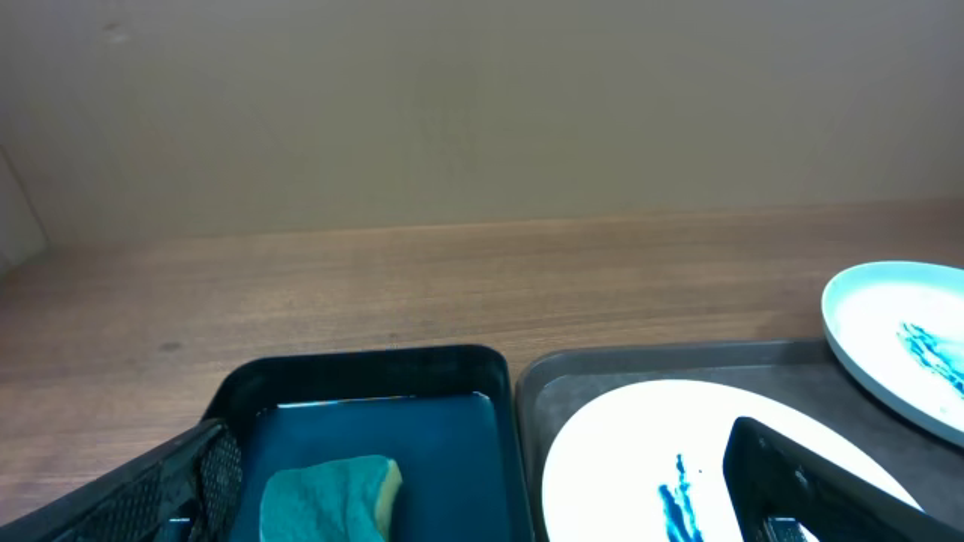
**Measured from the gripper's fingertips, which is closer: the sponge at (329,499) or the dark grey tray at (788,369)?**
the sponge

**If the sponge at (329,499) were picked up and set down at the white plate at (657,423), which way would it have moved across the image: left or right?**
right

